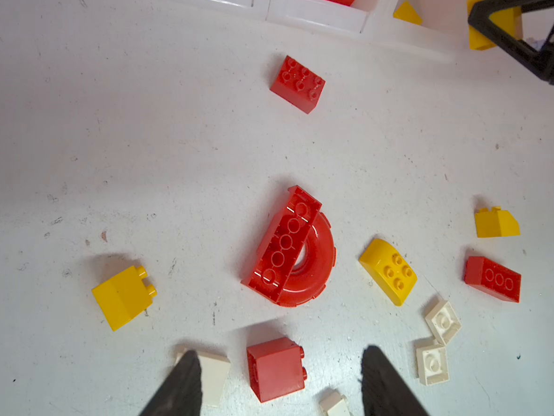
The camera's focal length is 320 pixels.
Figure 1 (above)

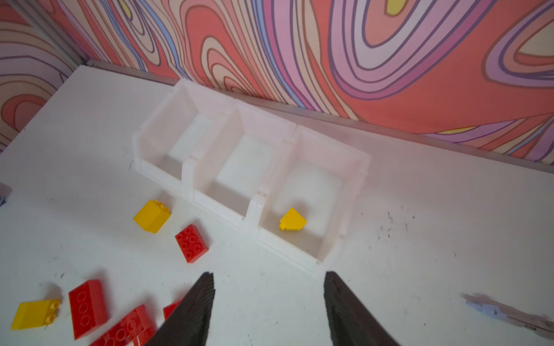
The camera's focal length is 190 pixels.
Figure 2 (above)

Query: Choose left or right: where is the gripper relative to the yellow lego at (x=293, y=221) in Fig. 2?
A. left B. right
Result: A.
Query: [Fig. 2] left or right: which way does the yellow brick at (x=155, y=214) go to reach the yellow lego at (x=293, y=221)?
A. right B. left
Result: A.
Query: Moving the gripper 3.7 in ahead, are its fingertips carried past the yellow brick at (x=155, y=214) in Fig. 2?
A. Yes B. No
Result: B.
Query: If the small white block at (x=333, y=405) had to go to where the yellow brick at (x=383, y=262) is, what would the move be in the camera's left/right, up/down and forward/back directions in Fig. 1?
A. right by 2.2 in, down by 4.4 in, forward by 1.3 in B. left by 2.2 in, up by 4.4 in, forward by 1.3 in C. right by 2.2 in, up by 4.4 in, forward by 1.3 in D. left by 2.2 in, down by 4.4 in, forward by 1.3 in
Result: C.
